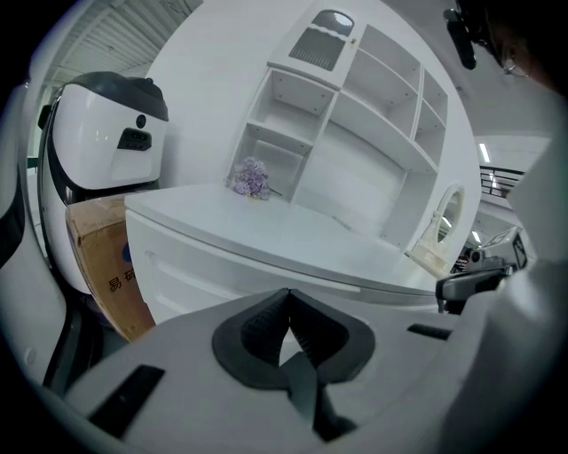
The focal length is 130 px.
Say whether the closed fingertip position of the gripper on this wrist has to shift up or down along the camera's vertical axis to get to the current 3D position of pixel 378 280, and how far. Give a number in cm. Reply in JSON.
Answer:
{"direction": "down", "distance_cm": 4.1}

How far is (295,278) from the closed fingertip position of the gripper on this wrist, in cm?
6.0

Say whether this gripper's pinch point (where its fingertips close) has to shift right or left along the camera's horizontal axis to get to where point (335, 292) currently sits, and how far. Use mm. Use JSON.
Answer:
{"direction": "right", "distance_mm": 66}

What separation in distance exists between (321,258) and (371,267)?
0.427 feet

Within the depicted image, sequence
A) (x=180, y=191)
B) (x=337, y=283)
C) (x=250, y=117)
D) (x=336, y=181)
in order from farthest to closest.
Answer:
(x=336, y=181), (x=250, y=117), (x=180, y=191), (x=337, y=283)

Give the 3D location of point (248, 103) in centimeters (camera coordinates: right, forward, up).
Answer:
(-13.6, 37.4, 43.9)

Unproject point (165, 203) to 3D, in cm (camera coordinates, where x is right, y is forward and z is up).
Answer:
(-18.4, 16.4, 3.3)

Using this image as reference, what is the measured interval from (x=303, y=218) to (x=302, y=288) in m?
0.28

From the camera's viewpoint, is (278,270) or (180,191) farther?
(180,191)

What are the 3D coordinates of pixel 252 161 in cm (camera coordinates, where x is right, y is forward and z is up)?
(-10.9, 40.6, 20.6)

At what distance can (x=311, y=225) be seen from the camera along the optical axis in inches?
14.78

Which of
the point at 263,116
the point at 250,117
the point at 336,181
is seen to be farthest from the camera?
the point at 336,181

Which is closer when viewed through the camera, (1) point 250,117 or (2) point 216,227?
(2) point 216,227

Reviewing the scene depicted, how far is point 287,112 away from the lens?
584 mm

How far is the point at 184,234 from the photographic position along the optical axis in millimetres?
148

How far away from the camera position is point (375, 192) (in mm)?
751

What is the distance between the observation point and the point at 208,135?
606mm

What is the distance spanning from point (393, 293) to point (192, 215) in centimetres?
38.0

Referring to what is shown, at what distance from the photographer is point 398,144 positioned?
19.78 inches

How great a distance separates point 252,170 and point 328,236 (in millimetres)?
310

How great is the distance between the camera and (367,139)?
0.62 metres

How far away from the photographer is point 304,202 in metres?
0.74

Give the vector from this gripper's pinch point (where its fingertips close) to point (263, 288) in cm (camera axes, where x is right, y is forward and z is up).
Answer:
(-3.9, 5.9, -3.3)

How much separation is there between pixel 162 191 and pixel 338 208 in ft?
2.60

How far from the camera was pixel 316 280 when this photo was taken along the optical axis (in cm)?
17.5

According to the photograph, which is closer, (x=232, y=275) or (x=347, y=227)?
(x=232, y=275)

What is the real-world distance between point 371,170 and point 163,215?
943 mm
